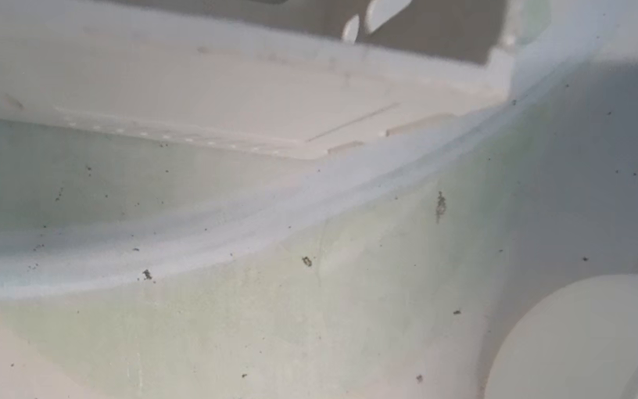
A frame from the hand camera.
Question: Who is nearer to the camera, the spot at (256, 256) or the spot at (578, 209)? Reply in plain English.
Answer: The spot at (256, 256).

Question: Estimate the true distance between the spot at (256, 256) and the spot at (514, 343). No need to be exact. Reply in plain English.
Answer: ~9 centimeters

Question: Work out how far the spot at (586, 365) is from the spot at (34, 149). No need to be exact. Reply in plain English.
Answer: ~16 centimeters

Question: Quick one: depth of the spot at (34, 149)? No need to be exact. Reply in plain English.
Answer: Looks like 14 centimeters.

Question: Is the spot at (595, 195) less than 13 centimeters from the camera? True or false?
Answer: False.

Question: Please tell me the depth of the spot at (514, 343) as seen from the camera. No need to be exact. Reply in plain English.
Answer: I'd estimate 18 centimeters.

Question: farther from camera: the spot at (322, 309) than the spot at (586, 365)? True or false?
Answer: True.

